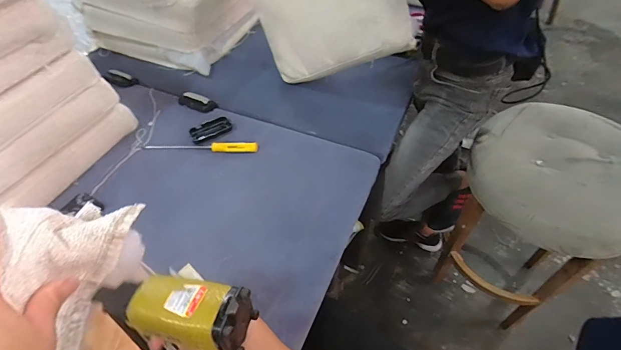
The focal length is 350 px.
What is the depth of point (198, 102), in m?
1.02
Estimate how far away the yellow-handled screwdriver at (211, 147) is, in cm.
90.5
